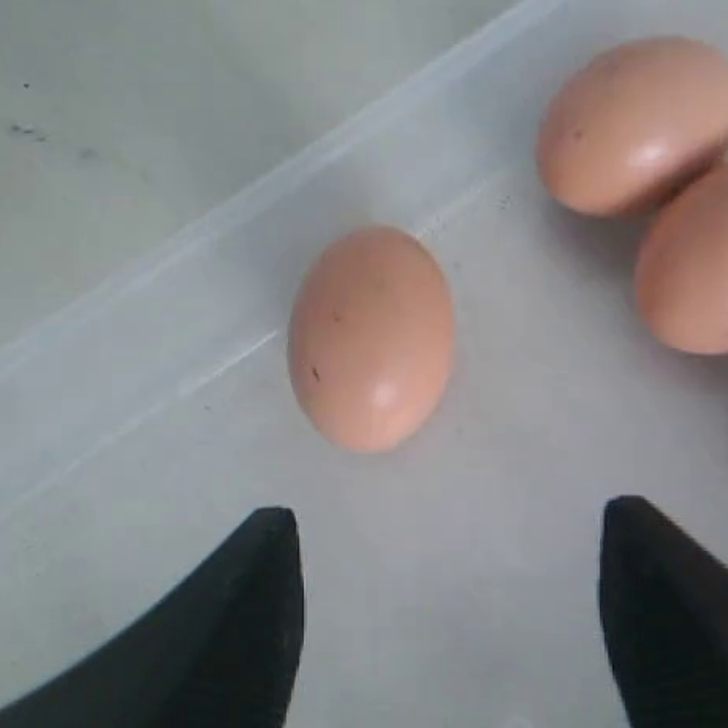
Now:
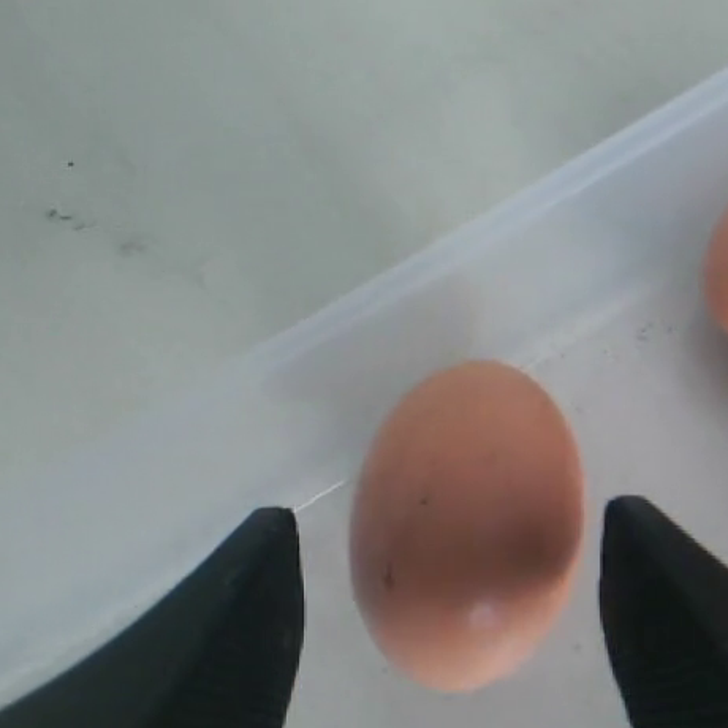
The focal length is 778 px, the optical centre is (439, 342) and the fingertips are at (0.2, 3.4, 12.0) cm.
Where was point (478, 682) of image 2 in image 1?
[384, 442]
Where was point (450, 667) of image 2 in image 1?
[363, 431]
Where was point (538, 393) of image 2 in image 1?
[421, 250]
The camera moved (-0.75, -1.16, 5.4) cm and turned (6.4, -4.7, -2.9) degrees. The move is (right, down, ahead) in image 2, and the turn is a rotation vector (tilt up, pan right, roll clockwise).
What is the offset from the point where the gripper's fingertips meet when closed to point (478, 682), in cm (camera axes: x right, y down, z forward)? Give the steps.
Same point in image 1: (384, 442)
Lens distortion: small
Without the rotation = (384, 442) rotated by (-6.4, 4.7, 2.9) degrees = (440, 530)
Shift in y = 530 - 682 = -152 px
Pixels from centre = 530 - 342 = 188 px
Depth = (focal length * move down - pixels from centre * move ahead) / shift = (778 * (-1.16) - 188 * 5.4) / (-152) = (-902.48 - 1015.2) / (-152) = -1917.68 / (-152) = 12.6 cm
Right of the camera = (x - centre x) * depth / focal length = (478 - 439) * 12.6 / 778 = 0.6 cm
Down from the camera = (y - centre y) * depth / focal length = (682 - 342) * 12.6 / 778 = 5.5 cm
From the fingertips = (right, down, depth) - fingertips = (0.6, 5.5, 12.6) - (0.2, 3.4, 12.0) = (0.4, 2.1, 0.6) cm
Between the fingers? no
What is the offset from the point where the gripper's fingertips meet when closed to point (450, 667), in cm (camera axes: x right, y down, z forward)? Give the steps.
Same point in image 1: (363, 431)
Lens distortion: small
Without the rotation = (363, 431) rotated by (-6.4, 4.7, 2.9) degrees = (420, 517)
Shift in y = 517 - 667 = -150 px
Pixels from centre = 517 - 342 = 175 px
Depth = (focal length * move down - pixels from centre * move ahead) / shift = (778 * (-1.16) - 175 * 5.4) / (-150) = (-902.48 - 945) / (-150) = -1847.48 / (-150) = 12.3 cm
Right of the camera = (x - centre x) * depth / focal length = (450 - 439) * 12.3 / 778 = 0.2 cm
Down from the camera = (y - centre y) * depth / focal length = (667 - 342) * 12.3 / 778 = 5.1 cm
From the fingertips = (right, down, depth) - fingertips = (0.2, 5.1, 12.3) - (0.2, 3.4, 12.0) = (0.0, 1.7, 0.3) cm
Between the fingers? maybe
